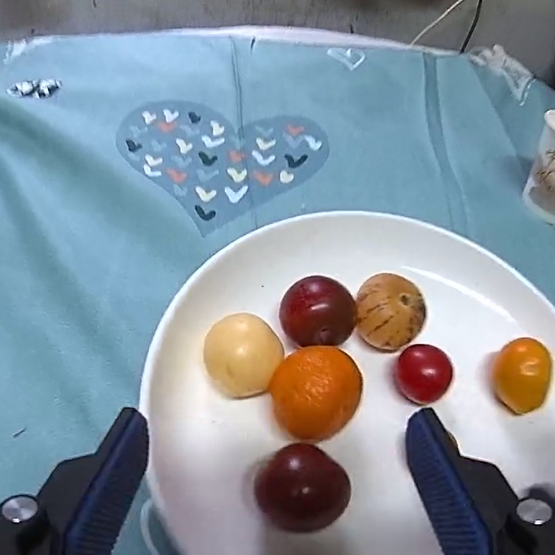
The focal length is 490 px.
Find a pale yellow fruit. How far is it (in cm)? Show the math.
Pixel: (242, 355)
Edge pixels: (225, 316), (260, 394)
Span in pixels = sqrt((260 - 225)^2 + (394 - 316)^2) = 85 px
Actual span: about 4.1 cm
Depth = focal length * actual span / span in pixels = 490 * 4.1 / 85 = 23.6 cm
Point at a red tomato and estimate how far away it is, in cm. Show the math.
Pixel: (423, 373)
Edge pixels: (401, 395), (443, 352)
Span in pixels = sqrt((443 - 401)^2 + (395 - 352)^2) = 60 px
Actual span: about 3.1 cm
Depth = focal length * actual span / span in pixels = 490 * 3.1 / 60 = 25.3 cm
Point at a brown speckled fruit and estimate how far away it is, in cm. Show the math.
Pixel: (392, 311)
Edge pixels: (390, 352), (392, 274)
Span in pixels = sqrt((392 - 390)^2 + (352 - 274)^2) = 78 px
Actual span: about 4.2 cm
Depth = focal length * actual span / span in pixels = 490 * 4.2 / 78 = 26.4 cm
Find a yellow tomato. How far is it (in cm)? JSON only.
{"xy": [522, 374], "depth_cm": 23.6}
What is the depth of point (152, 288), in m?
0.280
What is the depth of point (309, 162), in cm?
37.0
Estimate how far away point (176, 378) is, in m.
0.220
